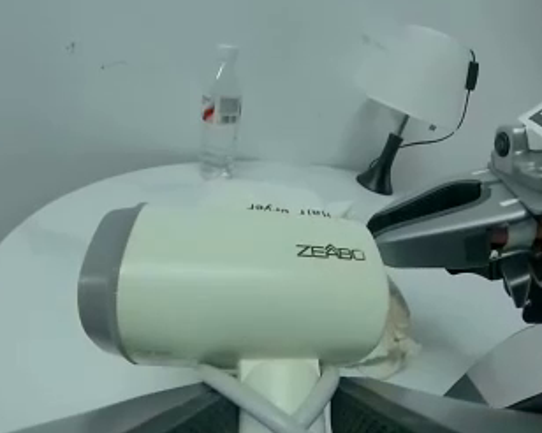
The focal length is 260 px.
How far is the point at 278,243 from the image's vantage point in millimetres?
97

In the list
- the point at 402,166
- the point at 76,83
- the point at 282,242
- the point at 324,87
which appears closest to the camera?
the point at 282,242

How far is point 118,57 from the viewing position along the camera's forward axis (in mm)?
412

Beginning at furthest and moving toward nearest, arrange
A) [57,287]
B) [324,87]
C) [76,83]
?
[324,87]
[76,83]
[57,287]

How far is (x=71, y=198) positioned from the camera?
371 mm

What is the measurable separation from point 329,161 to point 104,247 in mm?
642

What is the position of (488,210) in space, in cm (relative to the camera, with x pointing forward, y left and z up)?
(13.9, -13.7, 0.8)

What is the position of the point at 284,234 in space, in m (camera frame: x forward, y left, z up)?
(0.100, -0.005, -0.007)

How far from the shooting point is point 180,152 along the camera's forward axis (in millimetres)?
540

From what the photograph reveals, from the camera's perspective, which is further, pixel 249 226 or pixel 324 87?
pixel 324 87

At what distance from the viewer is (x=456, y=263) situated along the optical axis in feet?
0.482

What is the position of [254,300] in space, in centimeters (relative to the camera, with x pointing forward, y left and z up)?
(8.6, 0.6, -2.8)

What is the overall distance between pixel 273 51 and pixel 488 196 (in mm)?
487

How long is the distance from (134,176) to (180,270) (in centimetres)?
44.0

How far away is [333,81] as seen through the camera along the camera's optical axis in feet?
1.862

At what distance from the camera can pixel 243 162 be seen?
0.593 meters

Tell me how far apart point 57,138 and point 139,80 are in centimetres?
19.5

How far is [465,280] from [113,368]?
51.9 cm

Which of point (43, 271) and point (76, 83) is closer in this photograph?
point (43, 271)

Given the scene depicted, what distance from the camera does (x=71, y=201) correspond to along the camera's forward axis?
0.365 m

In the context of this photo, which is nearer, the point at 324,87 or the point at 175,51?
the point at 175,51

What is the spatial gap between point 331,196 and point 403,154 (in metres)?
0.362

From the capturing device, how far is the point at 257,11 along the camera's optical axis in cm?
44.4
